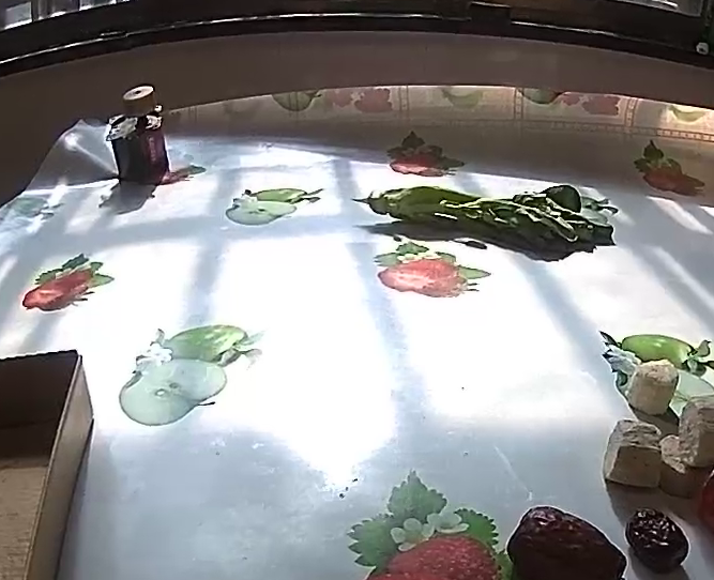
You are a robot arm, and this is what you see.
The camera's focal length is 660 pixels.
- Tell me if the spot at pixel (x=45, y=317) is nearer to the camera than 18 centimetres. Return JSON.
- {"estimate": false}
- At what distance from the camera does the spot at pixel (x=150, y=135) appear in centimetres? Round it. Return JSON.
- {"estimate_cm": 66}
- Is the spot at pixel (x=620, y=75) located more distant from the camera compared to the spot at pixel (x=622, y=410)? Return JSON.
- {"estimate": true}
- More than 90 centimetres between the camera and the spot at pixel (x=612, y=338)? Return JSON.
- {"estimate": false}
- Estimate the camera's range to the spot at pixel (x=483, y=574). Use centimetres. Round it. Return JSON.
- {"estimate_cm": 22}
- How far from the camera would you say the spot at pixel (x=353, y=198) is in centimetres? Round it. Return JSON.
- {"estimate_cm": 58}
